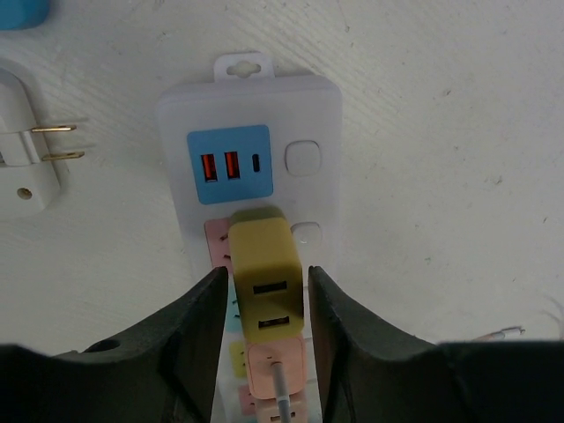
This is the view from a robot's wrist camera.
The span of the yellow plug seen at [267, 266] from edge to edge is 1.0 in.
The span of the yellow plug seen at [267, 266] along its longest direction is 2.2 in.
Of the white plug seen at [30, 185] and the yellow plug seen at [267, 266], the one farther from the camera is the white plug.
